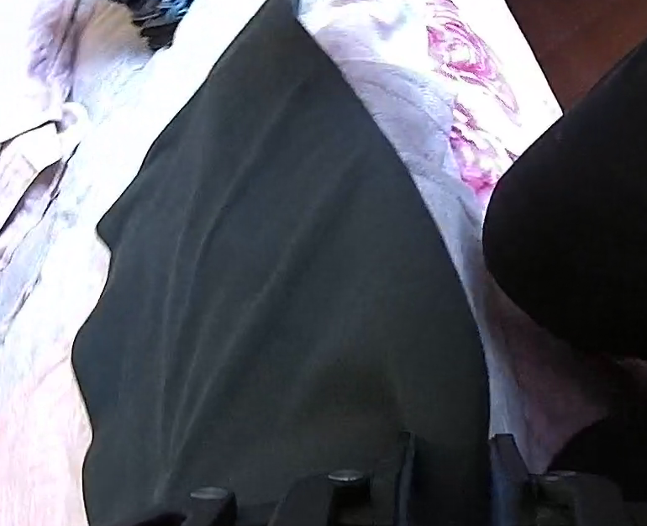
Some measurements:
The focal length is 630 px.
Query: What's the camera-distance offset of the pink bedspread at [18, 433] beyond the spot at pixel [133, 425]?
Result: 44.6 cm.
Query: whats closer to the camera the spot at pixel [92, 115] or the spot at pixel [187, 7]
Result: The spot at pixel [187, 7].
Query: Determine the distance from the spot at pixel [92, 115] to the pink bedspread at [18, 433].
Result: 56.1 cm.
